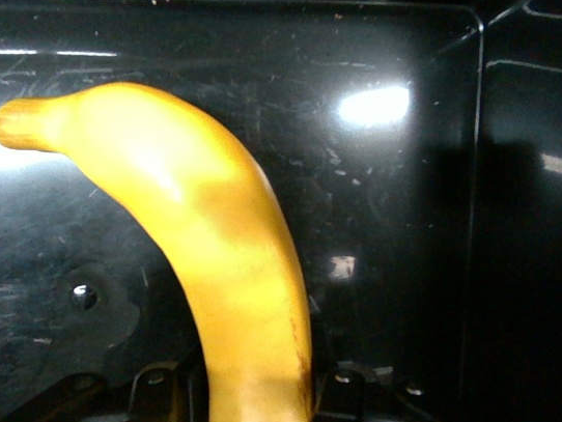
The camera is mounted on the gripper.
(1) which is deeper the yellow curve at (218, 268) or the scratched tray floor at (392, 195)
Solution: the scratched tray floor
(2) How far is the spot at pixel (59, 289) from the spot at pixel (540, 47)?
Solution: 18.4 centimeters
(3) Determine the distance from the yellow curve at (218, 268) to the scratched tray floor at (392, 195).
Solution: 7.4 centimeters
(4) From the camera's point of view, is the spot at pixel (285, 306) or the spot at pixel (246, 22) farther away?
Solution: the spot at pixel (246, 22)
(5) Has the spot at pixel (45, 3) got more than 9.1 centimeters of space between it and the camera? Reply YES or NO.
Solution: YES
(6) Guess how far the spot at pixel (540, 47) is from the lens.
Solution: 12.2 centimeters
